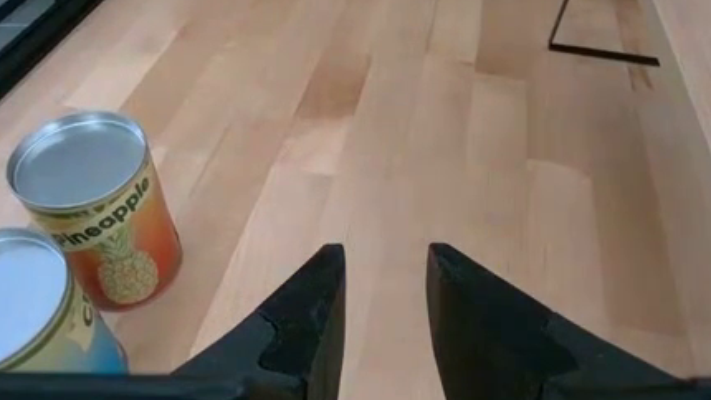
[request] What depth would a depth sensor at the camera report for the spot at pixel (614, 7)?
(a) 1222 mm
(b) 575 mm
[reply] b
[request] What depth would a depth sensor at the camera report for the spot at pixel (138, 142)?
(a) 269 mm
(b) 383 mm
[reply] a
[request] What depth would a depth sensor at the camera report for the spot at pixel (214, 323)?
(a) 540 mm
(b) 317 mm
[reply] b
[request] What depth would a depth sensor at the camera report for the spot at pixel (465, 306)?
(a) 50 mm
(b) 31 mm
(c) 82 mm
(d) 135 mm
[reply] c
